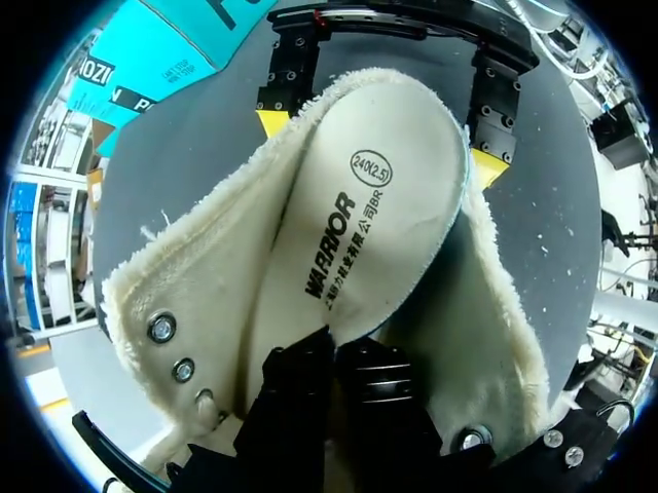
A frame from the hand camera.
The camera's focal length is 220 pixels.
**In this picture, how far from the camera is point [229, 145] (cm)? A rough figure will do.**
Its depth is about 13 centimeters.

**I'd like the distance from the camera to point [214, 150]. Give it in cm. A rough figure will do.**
14 centimeters.

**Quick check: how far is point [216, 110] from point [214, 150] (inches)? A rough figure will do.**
That's roughly 2 inches.

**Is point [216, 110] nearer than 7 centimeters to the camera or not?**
no

